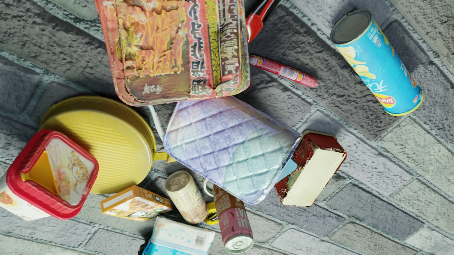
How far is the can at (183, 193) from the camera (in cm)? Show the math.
Opposite edges: (172, 173), (201, 221)
True size ≈ 11.8 cm
Size in the image = √((201 - 172)² + (221 - 173)²) = 56 px
Focal length ≈ 330 px
Distance = focal length × true size / size in the image = 330 × 11.8 / 56 = 69.5 cm
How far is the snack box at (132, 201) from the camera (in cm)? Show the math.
Opposite edges: (108, 197), (171, 210)
True size ≈ 12.8 cm
Size in the image = √((171 - 108)² + (210 - 197)²) = 64 px
Distance = focal length × true size / size in the image = 330 × 12.8 / 64 = 66.0 cm
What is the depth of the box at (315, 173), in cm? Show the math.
Opposite edges: (329, 133), (291, 205)
True size ≈ 17.2 cm
Size in the image = √((329 - 291)² + (205 - 133)²) = 81 px
Distance = focal length × true size / size in the image = 330 × 17.2 / 81 = 70.1 cm
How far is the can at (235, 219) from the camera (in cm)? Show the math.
Opposite edges: (219, 186), (233, 253)
True size ≈ 13.5 cm
Size in the image = √((233 - 219)² + (253 - 186)²) = 68 px
Distance = focal length × true size / size in the image = 330 × 13.5 / 68 = 65.5 cm
